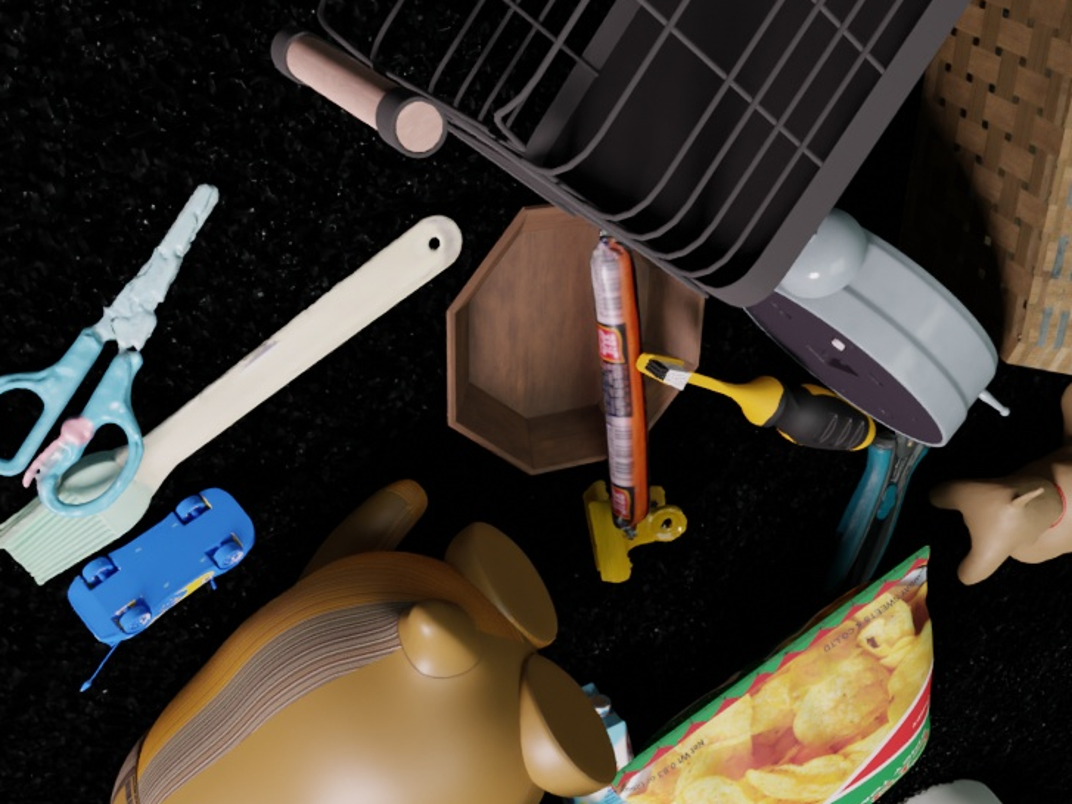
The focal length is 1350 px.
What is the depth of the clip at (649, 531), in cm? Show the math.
Edges: (588, 525), (687, 525)
Actual size ≈ 4.9 cm
Size in the image = 687 - 588 = 99 px
Distance = focal length · actual size / size in the image = 1350 · 4.9 / 99 = 66.8 cm
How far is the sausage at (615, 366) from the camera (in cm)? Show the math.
Edges: (609, 236), (633, 531)
Actual size ≈ 13.0 cm
Size in the image = √((633 - 609)² + (531 - 236)²) = 296 px
Distance = focal length · actual size / size in the image = 1350 · 13.0 / 296 = 59.3 cm
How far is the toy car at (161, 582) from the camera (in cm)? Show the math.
Edges: (80, 688), (254, 544)
Actual size ≈ 9.3 cm
Size in the image = √((254 - 80)² + (688 - 544)²) = 226 px
Distance = focal length · actual size / size in the image = 1350 · 9.3 / 226 = 55.6 cm
